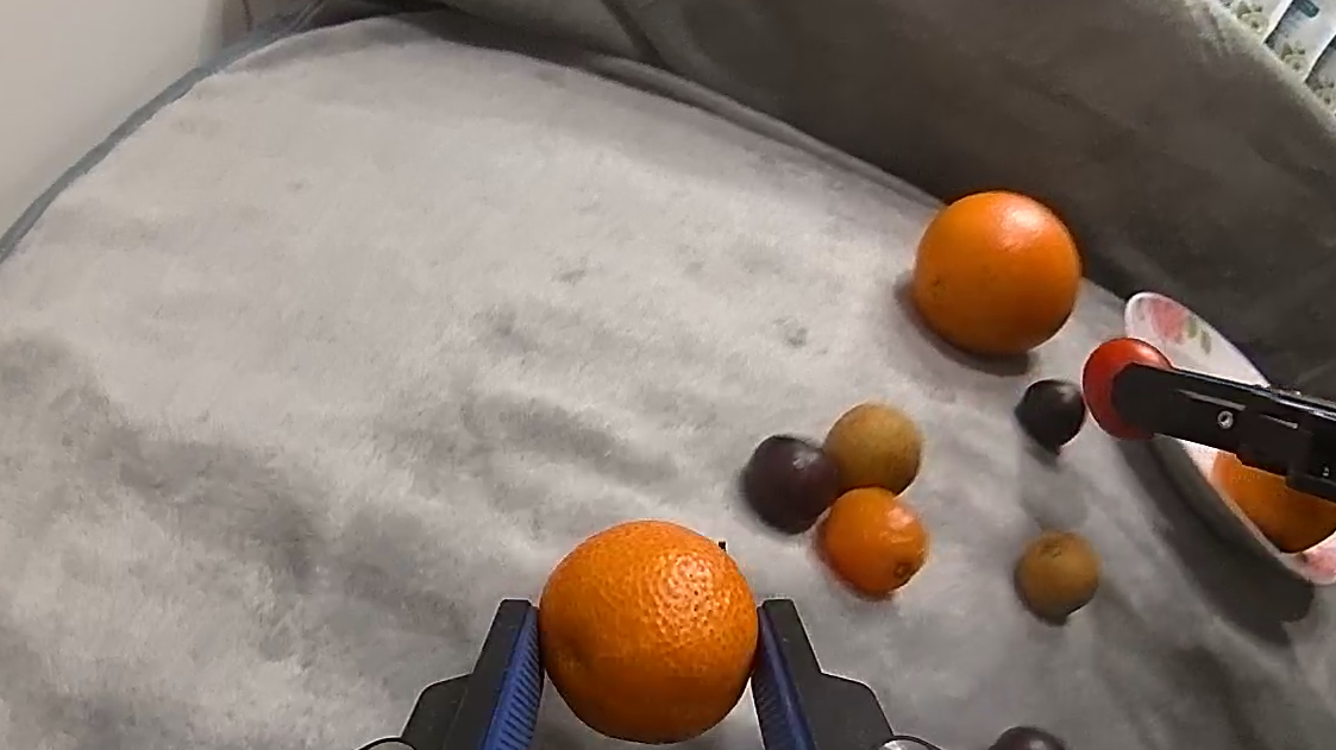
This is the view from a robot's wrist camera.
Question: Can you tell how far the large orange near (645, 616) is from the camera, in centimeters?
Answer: 10 centimeters

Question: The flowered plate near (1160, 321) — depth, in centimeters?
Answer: 32 centimeters

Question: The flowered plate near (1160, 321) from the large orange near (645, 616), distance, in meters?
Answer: 0.36 meters

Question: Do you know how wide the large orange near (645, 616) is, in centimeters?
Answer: 3 centimeters

